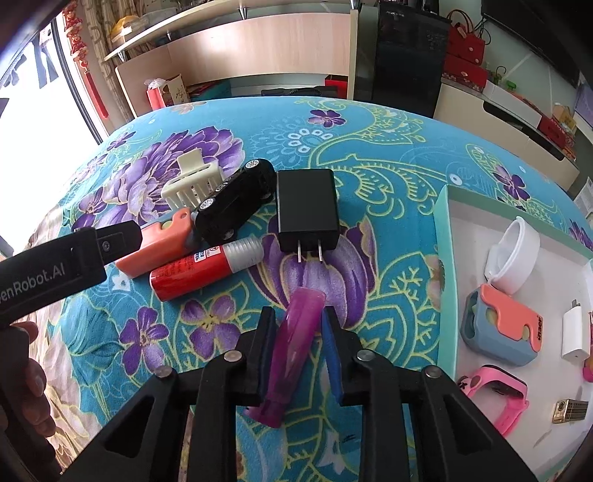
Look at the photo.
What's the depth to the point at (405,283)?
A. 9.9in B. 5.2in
B

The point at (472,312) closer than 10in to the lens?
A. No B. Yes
B

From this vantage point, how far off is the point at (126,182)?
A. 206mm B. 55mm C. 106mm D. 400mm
A

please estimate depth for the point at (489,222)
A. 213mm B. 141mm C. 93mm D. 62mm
B

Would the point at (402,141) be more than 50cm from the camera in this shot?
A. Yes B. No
B

